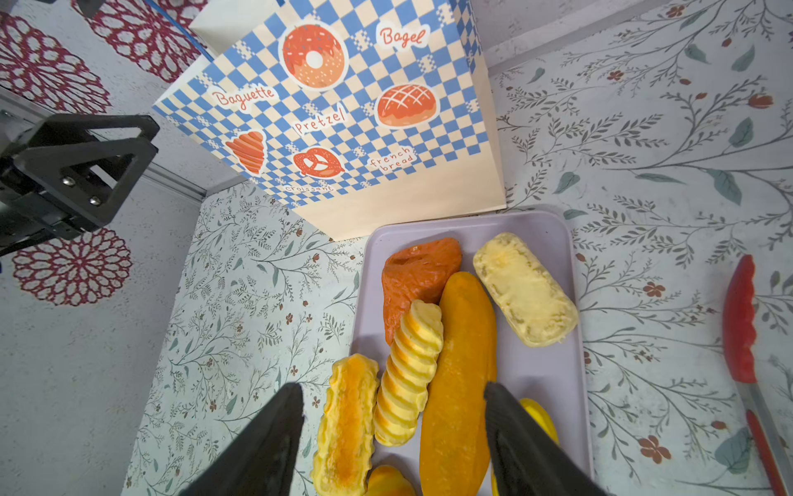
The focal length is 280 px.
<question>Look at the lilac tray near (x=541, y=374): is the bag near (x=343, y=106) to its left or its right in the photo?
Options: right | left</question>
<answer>left</answer>
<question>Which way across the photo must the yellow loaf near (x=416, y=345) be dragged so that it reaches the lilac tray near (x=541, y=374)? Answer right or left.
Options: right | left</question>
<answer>right</answer>
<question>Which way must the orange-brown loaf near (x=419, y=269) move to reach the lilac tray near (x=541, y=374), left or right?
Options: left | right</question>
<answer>right</answer>
